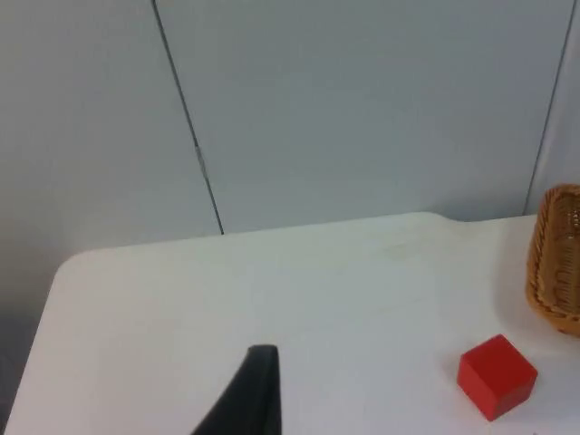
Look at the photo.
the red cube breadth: 6.2 centimetres
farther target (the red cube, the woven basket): the woven basket
